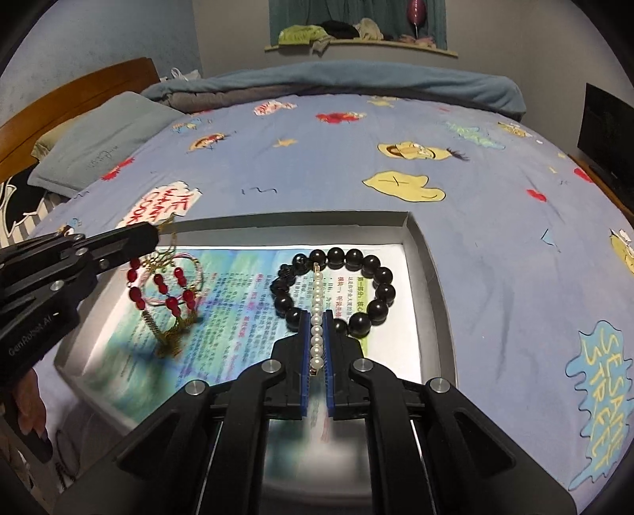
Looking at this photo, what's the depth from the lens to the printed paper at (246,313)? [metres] 0.176m
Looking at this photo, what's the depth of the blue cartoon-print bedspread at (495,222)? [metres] 0.212m
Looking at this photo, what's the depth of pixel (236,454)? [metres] 0.043m
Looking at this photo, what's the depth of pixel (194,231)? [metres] 0.225m
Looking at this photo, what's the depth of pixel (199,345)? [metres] 0.159m
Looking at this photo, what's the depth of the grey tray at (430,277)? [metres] 0.142m
